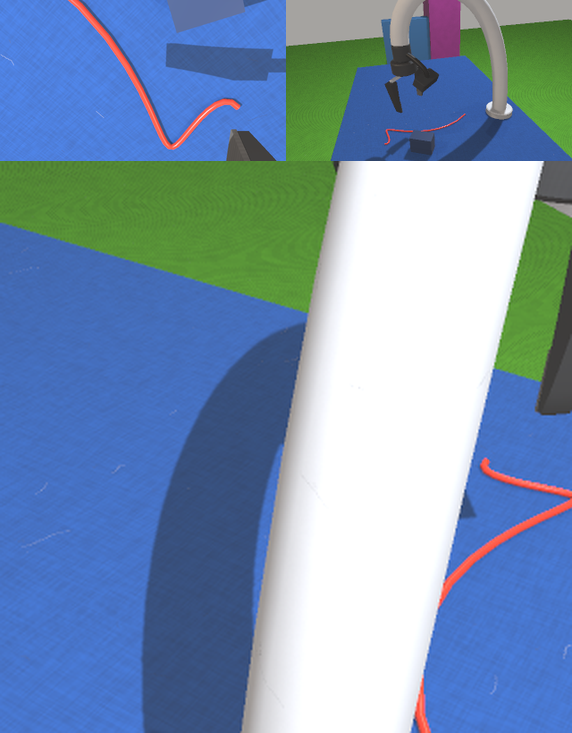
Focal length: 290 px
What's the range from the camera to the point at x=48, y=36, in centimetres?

21.9 centimetres, roughly.

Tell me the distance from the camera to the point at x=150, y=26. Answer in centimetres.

Approximately 21.0 centimetres.

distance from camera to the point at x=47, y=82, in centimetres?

Looks like 23.5 centimetres.

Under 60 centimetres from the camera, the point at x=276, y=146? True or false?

True.

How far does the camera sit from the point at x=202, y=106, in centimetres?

Approximately 23.6 centimetres.

